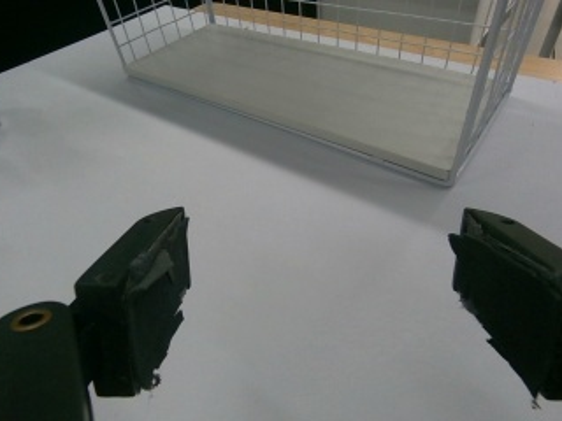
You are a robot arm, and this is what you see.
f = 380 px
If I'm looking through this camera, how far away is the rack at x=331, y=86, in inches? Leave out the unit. 14.9
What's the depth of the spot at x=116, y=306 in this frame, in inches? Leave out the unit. 2.6
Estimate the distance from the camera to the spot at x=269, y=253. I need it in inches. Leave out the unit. 10.1
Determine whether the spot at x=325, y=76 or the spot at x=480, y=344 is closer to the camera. spot at x=480, y=344
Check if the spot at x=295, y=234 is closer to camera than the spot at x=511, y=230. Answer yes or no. no
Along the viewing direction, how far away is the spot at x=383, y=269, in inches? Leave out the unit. 9.4
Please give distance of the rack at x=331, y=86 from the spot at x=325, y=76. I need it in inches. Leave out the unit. 0.9
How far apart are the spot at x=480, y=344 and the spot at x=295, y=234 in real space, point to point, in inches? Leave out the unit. 5.1
